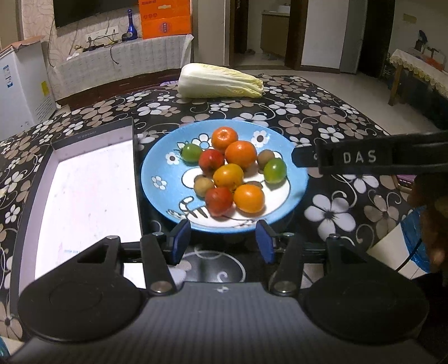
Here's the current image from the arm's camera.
Of the two objects, the orange at (x=249, y=196) and the cabbage, the one with the shorter real length is the orange.
In this shot, the vertical image direction of the big red fruit at (x=210, y=160) with respect to the cabbage is down.
Horizontal move in the image needed to bring the blue plate at (x=167, y=178) to the orange at (x=249, y=196): right.
the cabbage is the destination; in depth from the camera, the big red fruit at (x=210, y=160) goes farther
the cabbage is the destination; in depth from the camera, the blue plate at (x=167, y=178) goes farther
